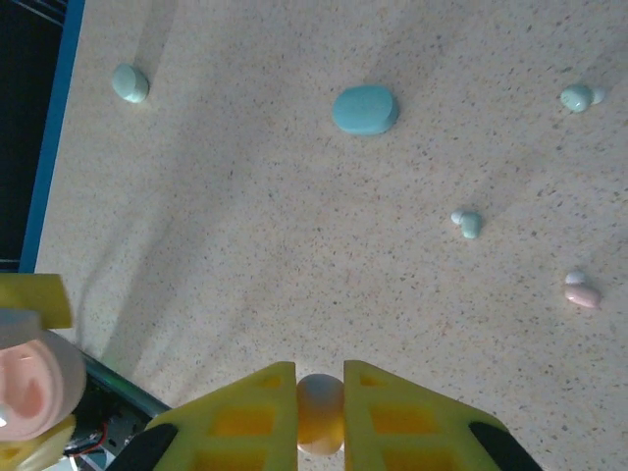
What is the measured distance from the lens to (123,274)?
532mm

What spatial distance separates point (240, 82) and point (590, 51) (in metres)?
0.341

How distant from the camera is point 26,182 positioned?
0.679 meters

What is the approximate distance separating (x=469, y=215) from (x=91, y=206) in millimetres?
540

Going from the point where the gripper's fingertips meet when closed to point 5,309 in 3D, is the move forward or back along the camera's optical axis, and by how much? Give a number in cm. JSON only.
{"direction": "forward", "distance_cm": 4.2}

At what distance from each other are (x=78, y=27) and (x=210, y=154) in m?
0.411

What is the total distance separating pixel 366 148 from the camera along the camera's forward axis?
0.368 m

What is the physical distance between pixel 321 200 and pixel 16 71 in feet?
2.011

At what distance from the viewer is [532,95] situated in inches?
11.89

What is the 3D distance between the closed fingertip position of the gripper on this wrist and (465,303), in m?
0.254

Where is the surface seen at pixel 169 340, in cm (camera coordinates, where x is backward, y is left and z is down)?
(-47.9, 18.3, 12.7)

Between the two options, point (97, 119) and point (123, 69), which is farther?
point (97, 119)

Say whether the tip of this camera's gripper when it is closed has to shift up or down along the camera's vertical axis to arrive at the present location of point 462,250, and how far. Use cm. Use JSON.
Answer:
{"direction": "up", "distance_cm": 2.5}

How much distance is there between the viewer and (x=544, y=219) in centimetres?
29.2

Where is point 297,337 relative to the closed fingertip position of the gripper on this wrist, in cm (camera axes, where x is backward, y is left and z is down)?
(-29.7, 1.9, 6.4)

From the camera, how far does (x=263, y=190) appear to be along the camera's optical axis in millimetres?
424

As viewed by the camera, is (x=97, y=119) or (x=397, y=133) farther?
(x=97, y=119)

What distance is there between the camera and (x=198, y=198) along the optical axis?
471mm

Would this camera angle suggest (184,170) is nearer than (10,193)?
Yes

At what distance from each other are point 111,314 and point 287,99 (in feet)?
1.262

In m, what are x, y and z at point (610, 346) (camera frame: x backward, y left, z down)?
(-0.267, -0.207, 0.075)

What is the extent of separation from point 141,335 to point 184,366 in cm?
8.7

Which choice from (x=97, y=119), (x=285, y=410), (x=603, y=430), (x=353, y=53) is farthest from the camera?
(x=97, y=119)

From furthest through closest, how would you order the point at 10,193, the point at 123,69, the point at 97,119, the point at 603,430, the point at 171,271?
the point at 10,193 > the point at 97,119 > the point at 123,69 > the point at 171,271 > the point at 603,430

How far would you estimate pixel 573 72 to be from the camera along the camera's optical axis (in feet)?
0.950

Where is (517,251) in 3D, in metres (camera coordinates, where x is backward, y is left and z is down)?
(-0.300, -0.159, 0.010)

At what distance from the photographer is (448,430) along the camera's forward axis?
6.1 cm
